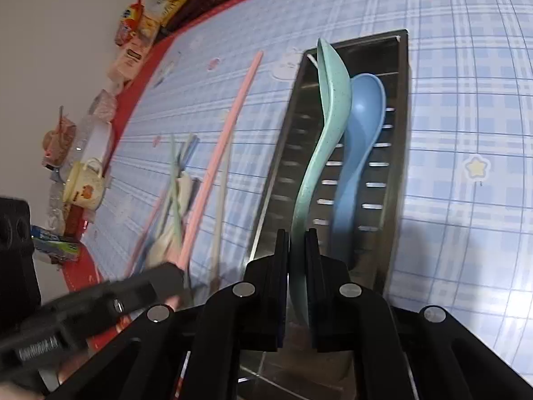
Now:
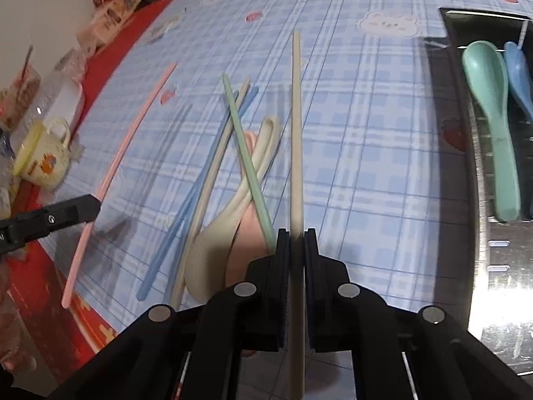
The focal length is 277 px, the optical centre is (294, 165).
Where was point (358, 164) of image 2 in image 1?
[232, 205]
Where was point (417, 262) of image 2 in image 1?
hidden
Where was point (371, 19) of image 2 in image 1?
[282, 61]
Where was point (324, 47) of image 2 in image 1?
[241, 97]
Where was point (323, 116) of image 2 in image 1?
[224, 165]
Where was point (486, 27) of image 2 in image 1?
[355, 57]
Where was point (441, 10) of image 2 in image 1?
[303, 55]
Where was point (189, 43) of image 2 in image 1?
[175, 90]
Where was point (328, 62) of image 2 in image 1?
[240, 113]
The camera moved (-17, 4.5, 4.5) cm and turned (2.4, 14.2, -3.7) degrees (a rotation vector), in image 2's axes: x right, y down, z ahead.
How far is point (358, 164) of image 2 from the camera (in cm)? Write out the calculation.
In image 1: (232, 205)
Lens distortion: small
Corrected for the turn = (232, 205) rotated by (-2.4, -14.2, 3.7) degrees = (150, 214)
Shift in x = 150 - 358 = -208 px
Pixels from centre = 150 - 294 = -144 px
Depth = (focal length * move right - pixels from centre * move ahead) / shift = (277 * (-17) - (-144) * 4.5) / (-208) = (-4709 - (-648)) / (-208) = -4061 / (-208) = 19.5 cm
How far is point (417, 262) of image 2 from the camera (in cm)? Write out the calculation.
In image 1: hidden, so can't triangulate
Estimated depth ~ 14.9 cm
